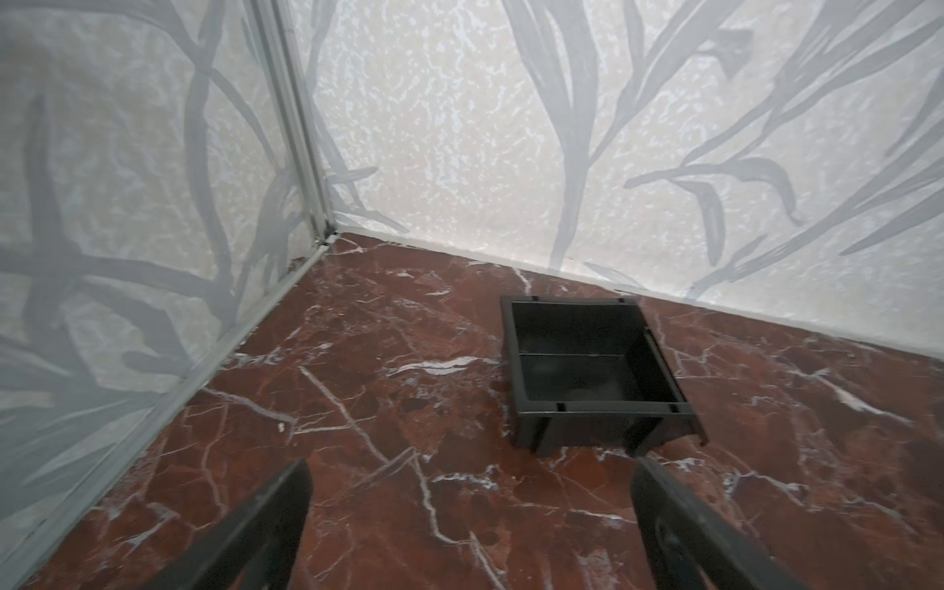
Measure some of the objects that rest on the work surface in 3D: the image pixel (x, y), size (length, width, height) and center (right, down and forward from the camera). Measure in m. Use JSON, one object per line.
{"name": "black plastic bin", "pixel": [583, 372], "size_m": [0.167, 0.121, 0.079], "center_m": [0.111, 0.074, 0.319]}

